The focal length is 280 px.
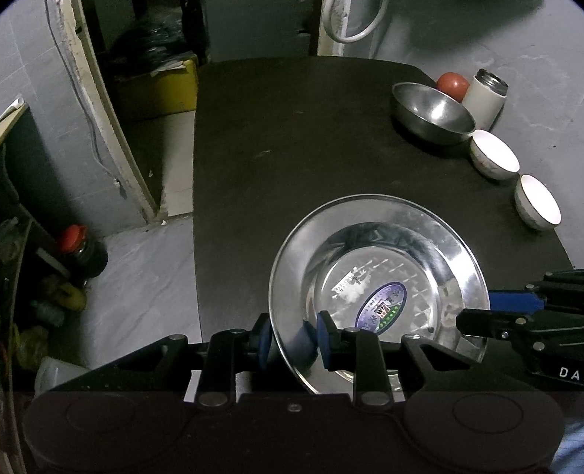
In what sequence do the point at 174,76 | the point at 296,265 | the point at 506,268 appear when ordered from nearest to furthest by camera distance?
the point at 296,265
the point at 506,268
the point at 174,76

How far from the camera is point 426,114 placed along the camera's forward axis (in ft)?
1.148

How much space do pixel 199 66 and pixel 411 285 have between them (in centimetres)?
172.7

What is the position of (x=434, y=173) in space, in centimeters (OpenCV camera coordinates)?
(17.8, -8.2, 31.0)

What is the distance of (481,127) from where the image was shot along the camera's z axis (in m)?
0.367

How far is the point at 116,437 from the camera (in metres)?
0.036

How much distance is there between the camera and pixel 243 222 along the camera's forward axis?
0.254 m

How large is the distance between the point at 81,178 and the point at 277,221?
0.976 metres

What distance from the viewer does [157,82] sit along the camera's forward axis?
4.333 feet

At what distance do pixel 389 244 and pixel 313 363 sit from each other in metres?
0.105

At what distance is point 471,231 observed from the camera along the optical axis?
26.5 centimetres

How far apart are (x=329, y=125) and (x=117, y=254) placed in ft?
3.643

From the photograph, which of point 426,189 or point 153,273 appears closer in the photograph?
point 426,189

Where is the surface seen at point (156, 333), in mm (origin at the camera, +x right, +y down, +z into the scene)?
(-501, 350, 884)

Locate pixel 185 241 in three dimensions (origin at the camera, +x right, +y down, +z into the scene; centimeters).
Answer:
(-45.0, 1.4, 110.8)

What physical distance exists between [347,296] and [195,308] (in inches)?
34.83

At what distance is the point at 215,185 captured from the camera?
0.278 m

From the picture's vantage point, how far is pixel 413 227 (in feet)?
0.639

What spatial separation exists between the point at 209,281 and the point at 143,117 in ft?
5.791

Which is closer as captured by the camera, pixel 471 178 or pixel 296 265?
pixel 296 265

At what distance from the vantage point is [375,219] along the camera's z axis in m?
0.193

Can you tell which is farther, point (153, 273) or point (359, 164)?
point (153, 273)

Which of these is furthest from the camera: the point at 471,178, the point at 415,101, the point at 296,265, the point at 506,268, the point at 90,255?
the point at 90,255
